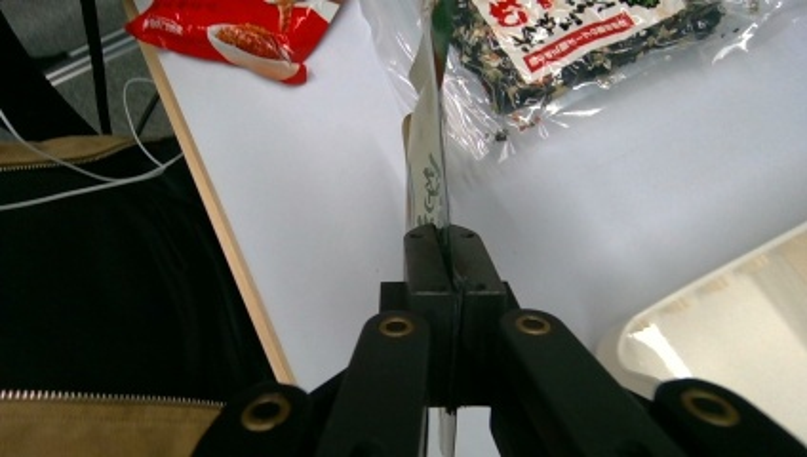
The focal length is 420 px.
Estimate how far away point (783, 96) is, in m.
0.271
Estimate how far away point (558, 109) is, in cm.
26.8
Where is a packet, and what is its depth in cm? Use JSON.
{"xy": [259, 35], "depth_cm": 29.5}
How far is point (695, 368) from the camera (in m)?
0.227
